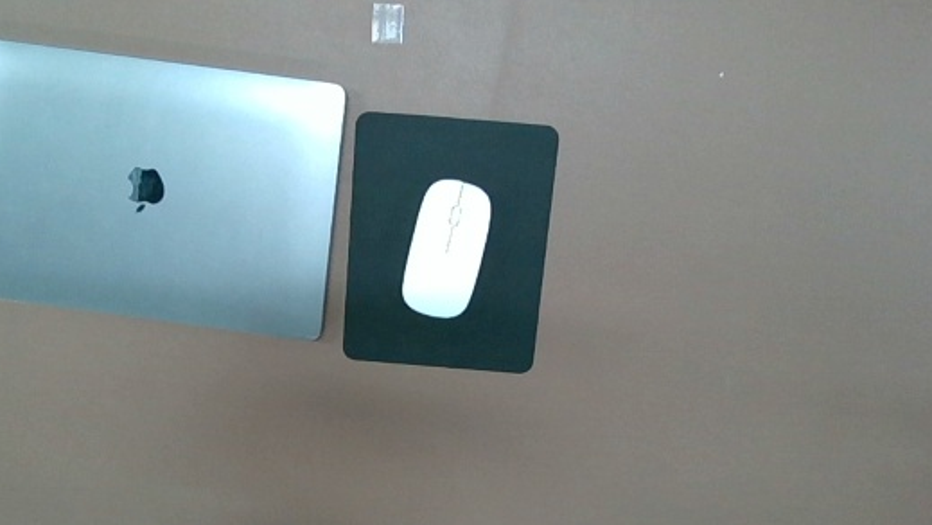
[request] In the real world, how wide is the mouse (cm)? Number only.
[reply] 6.1
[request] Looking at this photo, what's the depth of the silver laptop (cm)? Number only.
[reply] 56.7
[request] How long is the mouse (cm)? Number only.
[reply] 11.3
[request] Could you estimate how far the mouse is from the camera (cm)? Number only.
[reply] 57.0
